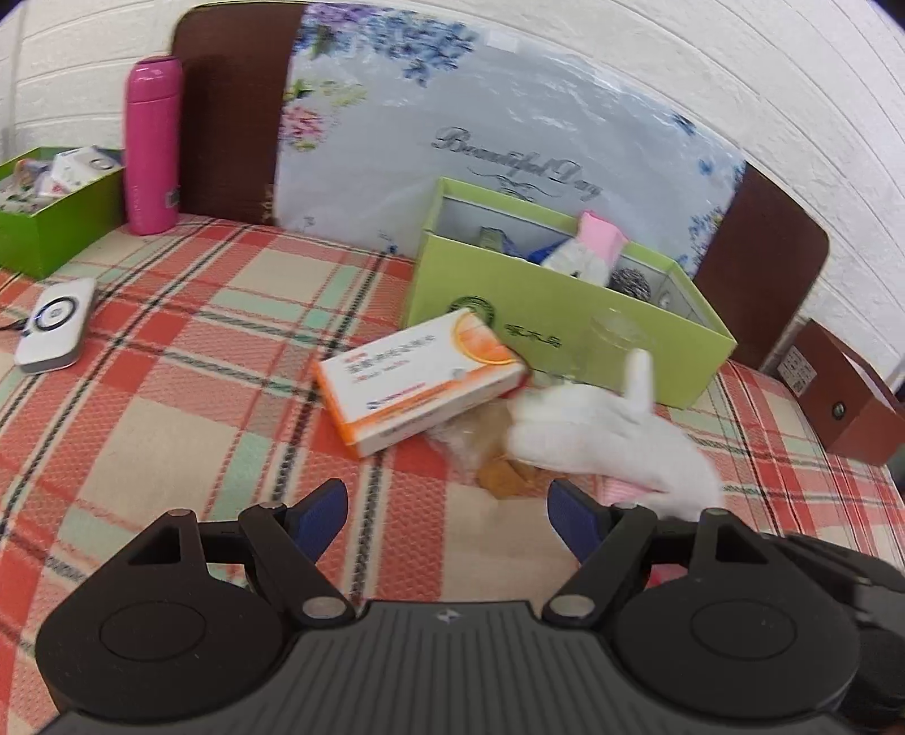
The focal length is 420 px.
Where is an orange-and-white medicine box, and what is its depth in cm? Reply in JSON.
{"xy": [419, 385], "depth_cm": 24.7}
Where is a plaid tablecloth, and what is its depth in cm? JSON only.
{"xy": [187, 396], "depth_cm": 22.7}
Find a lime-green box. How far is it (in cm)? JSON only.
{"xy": [565, 334], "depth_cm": 31.3}
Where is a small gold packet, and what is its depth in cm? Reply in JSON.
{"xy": [500, 472], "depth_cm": 24.2}
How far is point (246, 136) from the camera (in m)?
0.350
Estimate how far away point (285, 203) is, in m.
0.402
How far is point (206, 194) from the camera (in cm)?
39.2
